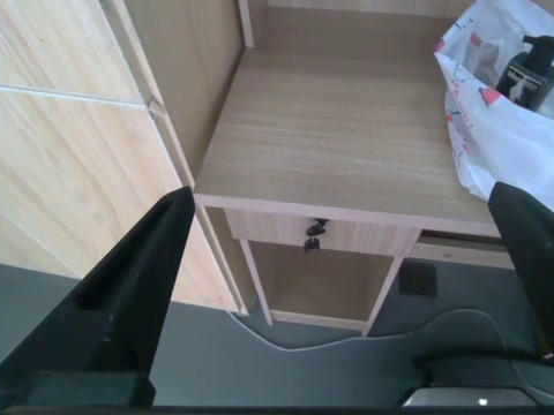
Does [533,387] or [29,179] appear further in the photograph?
[533,387]

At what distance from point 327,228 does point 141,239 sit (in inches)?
18.47

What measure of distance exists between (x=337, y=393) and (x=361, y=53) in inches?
33.44

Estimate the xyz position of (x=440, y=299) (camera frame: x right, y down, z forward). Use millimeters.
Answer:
(502, 283, 1138)

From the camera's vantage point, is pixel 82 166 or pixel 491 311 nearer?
pixel 82 166

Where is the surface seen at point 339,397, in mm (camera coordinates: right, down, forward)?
(170, 512, 1011)

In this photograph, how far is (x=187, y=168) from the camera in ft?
1.888

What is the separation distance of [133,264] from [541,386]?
1252 millimetres

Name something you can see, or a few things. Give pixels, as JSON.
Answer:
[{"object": "shopping bag", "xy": [524, 104]}]

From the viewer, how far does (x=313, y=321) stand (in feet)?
3.548

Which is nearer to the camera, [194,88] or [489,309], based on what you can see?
[194,88]

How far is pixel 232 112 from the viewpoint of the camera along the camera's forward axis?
0.609m

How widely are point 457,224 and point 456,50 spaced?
0.917 ft

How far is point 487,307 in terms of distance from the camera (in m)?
1.112

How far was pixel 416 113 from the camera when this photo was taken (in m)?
0.590

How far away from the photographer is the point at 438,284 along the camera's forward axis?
1166 millimetres

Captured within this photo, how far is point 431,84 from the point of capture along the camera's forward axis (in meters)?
0.626

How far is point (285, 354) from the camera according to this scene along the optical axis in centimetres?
108.4
